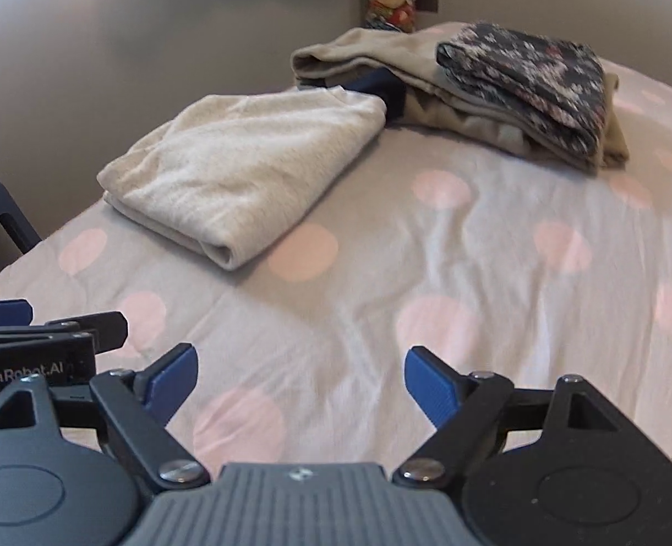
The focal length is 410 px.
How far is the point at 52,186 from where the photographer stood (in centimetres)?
101.0

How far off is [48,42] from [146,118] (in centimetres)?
44.2

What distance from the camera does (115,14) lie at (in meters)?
0.895

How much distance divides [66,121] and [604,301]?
4.258ft

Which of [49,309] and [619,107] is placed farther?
[619,107]

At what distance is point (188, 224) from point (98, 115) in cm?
99.2

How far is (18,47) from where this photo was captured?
0.717 metres

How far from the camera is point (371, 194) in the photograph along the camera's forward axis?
0.440m

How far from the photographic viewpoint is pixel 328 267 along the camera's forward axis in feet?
1.223

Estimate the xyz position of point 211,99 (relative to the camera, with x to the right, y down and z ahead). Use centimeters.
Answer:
(-17.0, -24.0, 51.2)

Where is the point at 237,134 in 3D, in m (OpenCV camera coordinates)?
(-0.111, -0.157, 0.436)

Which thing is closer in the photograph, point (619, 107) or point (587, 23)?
point (619, 107)

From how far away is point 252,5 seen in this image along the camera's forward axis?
125.1 centimetres

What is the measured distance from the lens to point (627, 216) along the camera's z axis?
0.397 meters

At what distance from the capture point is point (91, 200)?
1155mm

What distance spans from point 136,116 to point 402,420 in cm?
125.8

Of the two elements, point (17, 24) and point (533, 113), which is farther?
point (17, 24)

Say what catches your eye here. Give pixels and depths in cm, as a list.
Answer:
- bed [503,235]: 39.0 cm
- cream garment [233,169]: 38.4 cm
